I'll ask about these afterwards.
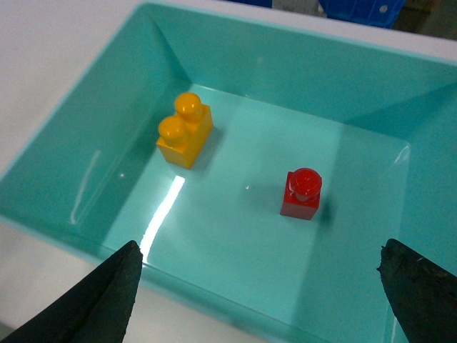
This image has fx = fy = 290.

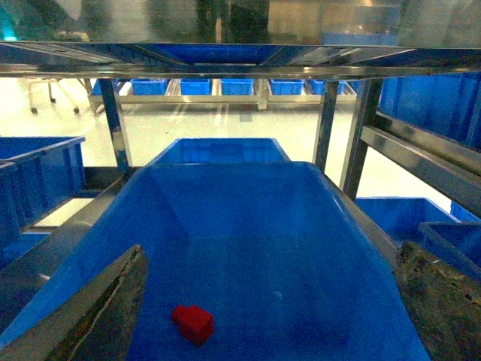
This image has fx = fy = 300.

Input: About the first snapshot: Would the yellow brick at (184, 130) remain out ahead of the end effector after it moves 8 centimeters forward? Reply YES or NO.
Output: YES
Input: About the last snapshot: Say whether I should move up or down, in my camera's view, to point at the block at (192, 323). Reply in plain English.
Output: In the camera picture, the jaws need to travel toward the block at (192, 323) by going down.
